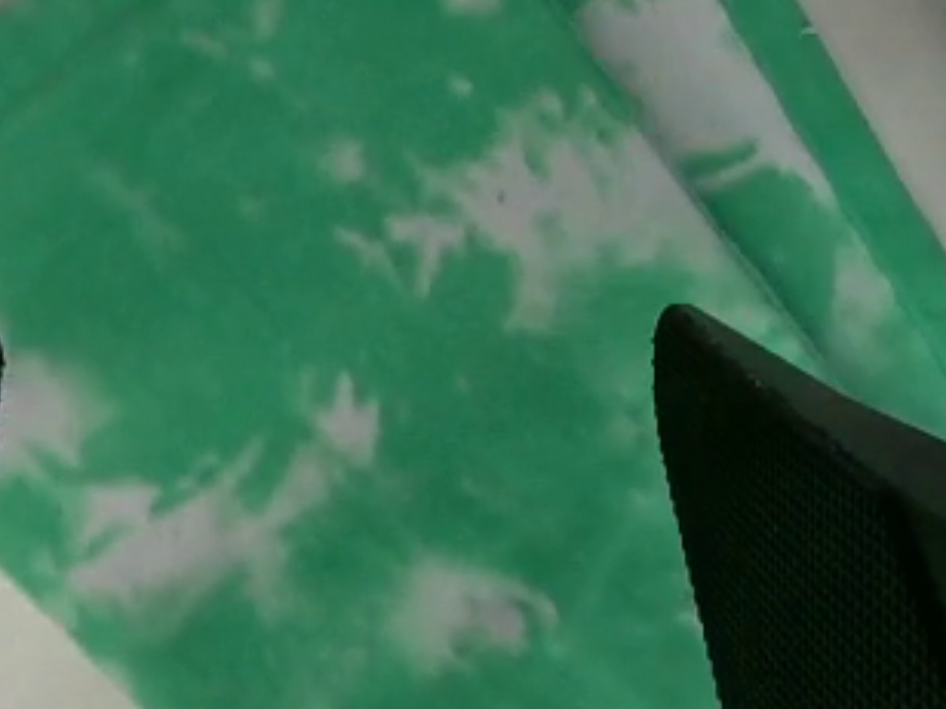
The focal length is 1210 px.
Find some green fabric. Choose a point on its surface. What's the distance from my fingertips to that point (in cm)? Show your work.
Where the fingertips would meet: pixel (313, 337), depth ≈ 14.9 cm
Green fabric: pixel (314, 228), depth ≈ 21.2 cm
Forward = object depth - fingertip depth = 21.2 - 14.9 = 6.3 cm
Right of the fingertips ≈ -0.1 cm
Down from the fingertips ≈ -1.1 cm
Straight-line distance = √(forward² + right² + down²) = √(6.3² + (-0.1)² + (-1.1)²) = 6.4 cm
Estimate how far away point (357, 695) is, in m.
0.23
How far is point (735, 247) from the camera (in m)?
0.24
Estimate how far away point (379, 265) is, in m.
0.21
